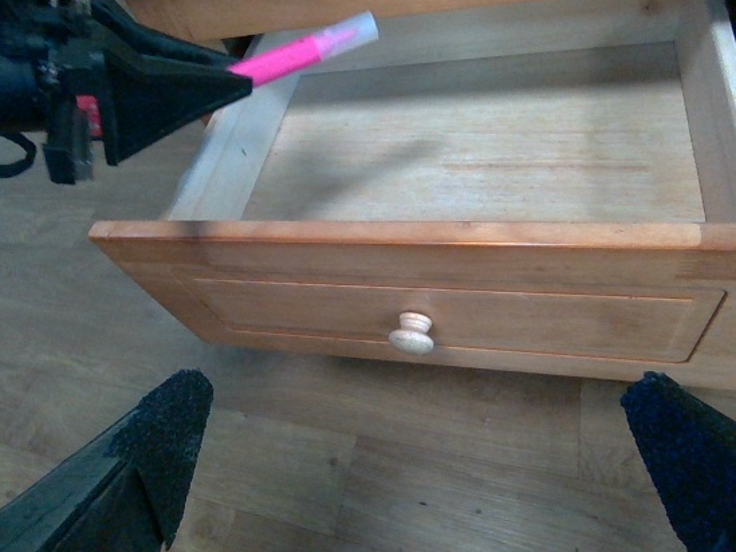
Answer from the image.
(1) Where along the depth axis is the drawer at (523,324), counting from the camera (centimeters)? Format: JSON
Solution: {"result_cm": 29.6}
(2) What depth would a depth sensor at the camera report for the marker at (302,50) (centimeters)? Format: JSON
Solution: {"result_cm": 28.6}
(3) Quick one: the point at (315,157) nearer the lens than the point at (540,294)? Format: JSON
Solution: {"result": false}
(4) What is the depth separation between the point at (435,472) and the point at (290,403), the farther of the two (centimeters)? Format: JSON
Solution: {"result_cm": 9.2}
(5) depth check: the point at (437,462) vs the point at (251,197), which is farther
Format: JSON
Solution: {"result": "point at (437,462)"}
